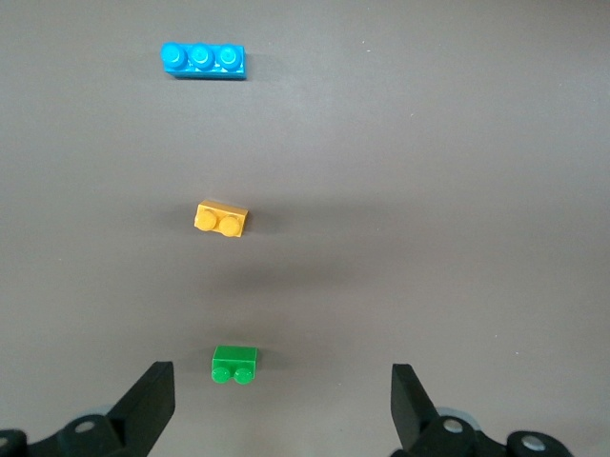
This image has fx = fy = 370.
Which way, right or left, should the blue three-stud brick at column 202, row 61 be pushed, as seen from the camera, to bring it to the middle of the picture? Right.
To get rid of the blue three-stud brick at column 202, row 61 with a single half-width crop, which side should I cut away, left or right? Left.
